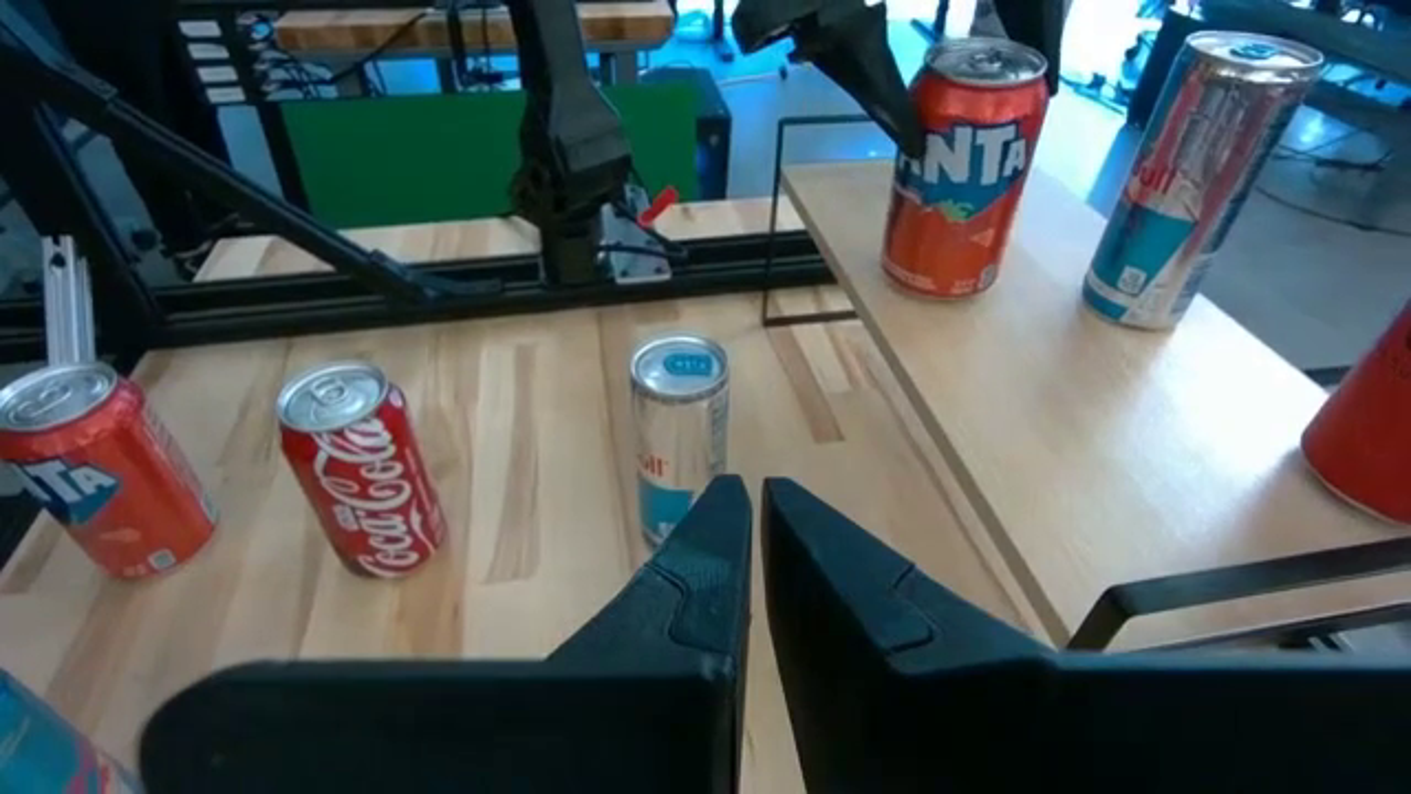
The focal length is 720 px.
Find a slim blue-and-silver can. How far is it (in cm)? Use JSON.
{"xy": [677, 362], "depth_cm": 37.3}
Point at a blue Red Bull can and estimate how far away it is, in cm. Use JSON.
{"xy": [1242, 78], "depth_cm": 29.3}
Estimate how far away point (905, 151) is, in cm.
35.2
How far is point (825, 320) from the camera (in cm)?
63.5
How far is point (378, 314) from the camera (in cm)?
61.5
